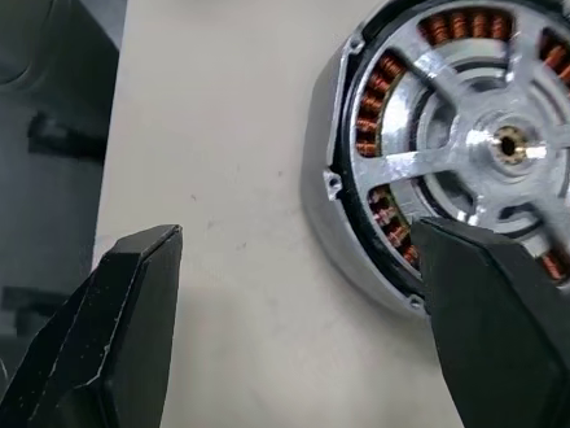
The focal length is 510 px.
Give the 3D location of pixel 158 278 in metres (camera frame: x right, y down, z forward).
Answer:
(-0.021, 0.011, 0.083)

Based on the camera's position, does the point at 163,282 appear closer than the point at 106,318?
No

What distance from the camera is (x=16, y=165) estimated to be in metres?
0.778

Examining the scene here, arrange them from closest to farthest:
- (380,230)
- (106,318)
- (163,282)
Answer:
(106,318)
(163,282)
(380,230)

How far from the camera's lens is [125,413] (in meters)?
0.065

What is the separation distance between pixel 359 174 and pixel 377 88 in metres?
0.023

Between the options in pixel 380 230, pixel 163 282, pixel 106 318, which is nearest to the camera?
pixel 106 318

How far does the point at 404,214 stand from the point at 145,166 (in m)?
0.067

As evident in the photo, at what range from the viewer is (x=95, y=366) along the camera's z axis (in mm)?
61

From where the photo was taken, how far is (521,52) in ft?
0.432

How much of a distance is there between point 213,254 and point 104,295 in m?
0.065

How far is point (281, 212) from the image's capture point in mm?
140

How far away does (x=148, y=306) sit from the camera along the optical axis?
0.251ft

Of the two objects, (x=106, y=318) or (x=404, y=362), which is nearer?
(x=106, y=318)

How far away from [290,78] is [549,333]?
0.097m

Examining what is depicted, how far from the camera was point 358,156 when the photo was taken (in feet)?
0.400

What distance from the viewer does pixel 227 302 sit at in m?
0.135

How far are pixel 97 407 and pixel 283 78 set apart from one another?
0.105 meters

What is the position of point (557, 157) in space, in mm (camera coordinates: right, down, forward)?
(68, -14, 132)

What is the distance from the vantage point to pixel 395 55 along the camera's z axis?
0.128 metres

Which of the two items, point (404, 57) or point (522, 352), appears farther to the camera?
point (404, 57)

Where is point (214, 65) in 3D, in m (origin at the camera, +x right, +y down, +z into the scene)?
(-0.019, -0.041, 0.138)

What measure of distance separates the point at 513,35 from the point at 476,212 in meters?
0.047
